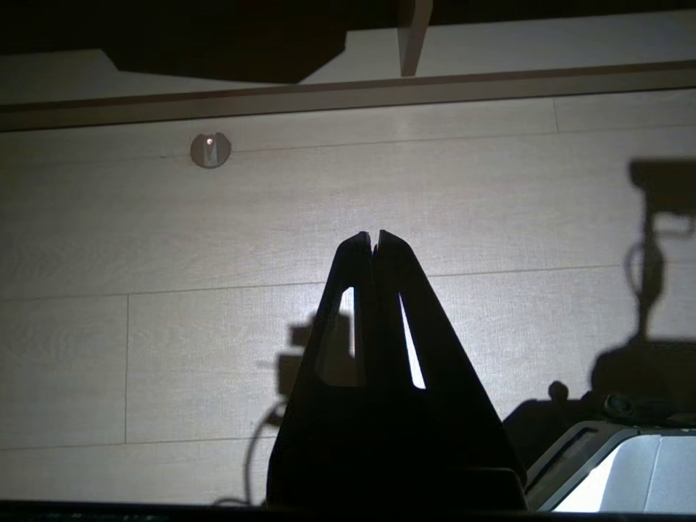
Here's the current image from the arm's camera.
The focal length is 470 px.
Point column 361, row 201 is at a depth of 0.66 m.
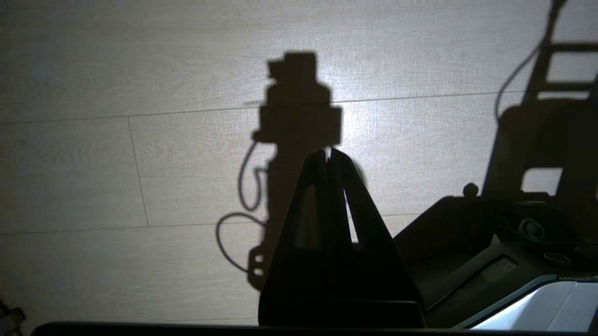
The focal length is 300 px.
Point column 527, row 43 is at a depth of 0.46 m.
